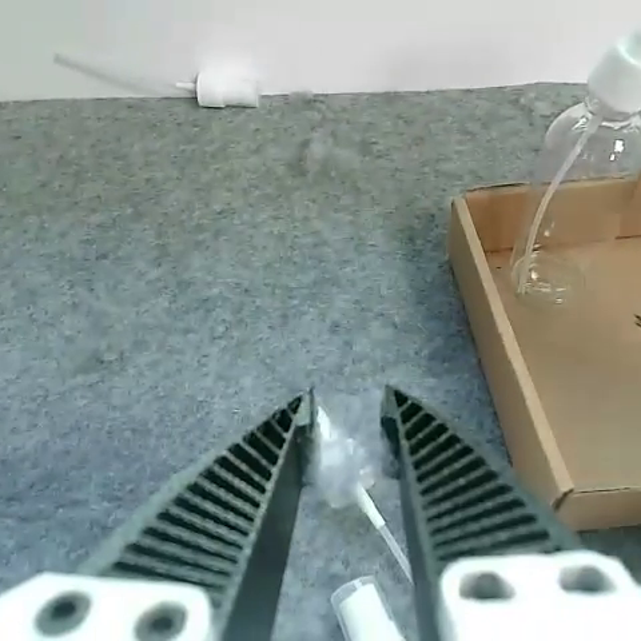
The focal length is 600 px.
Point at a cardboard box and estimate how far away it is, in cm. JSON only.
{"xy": [636, 347], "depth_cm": 28.2}
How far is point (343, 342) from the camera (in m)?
0.290
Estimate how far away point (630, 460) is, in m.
0.248
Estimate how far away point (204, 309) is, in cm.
30.4
